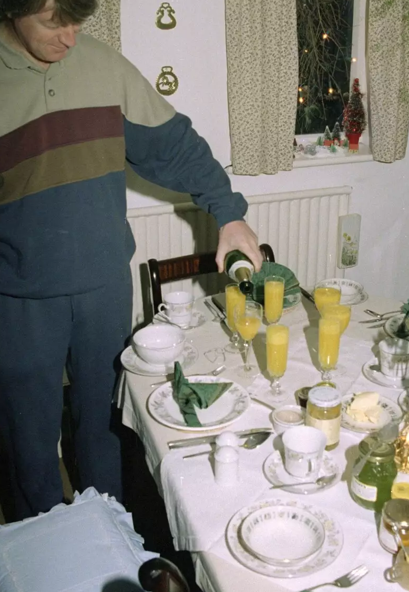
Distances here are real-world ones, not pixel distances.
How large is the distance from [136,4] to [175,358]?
61.0 inches

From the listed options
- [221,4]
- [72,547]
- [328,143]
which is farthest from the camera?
[328,143]

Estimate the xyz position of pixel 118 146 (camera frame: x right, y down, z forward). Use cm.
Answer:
(-25, -44, 204)

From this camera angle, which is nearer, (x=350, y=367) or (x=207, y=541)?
(x=207, y=541)

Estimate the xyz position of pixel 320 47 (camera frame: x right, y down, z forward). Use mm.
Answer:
(534, -1147, 3131)

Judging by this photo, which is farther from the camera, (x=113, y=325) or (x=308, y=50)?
(x=308, y=50)

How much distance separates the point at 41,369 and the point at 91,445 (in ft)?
1.12

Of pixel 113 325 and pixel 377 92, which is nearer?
pixel 113 325

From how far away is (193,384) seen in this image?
166 cm

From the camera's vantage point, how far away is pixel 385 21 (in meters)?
2.92

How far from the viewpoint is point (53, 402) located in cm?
210

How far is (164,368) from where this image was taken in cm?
183

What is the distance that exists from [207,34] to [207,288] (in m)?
1.09

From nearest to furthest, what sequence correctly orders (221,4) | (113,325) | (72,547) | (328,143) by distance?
1. (72,547)
2. (113,325)
3. (221,4)
4. (328,143)

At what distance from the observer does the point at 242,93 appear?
282 centimetres

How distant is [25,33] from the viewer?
177cm

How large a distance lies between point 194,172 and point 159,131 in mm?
177

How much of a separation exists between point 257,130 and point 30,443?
1.57m

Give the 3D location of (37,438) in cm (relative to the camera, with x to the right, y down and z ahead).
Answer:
(-50, 43, 211)

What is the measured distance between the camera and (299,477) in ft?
4.57

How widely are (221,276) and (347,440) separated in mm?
1681

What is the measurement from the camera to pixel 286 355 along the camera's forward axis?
5.57 feet

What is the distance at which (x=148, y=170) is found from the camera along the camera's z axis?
2.29 m
